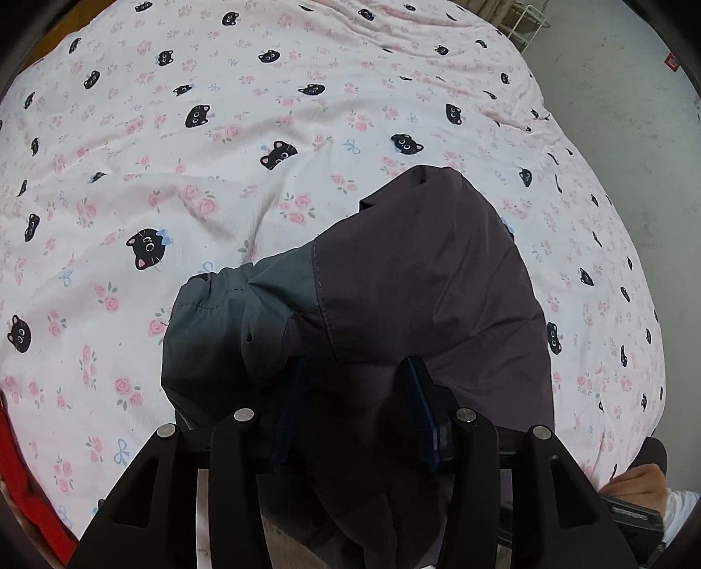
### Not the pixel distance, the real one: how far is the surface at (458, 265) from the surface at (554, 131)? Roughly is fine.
Approx. 67 cm

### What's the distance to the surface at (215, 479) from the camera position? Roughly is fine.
Approx. 5 cm

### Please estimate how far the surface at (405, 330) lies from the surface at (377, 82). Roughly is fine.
Approx. 33 cm

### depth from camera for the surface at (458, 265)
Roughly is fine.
Approx. 12 cm

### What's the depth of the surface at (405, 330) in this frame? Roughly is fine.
Approx. 11 cm

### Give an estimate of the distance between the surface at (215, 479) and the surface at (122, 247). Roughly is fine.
Approx. 16 cm

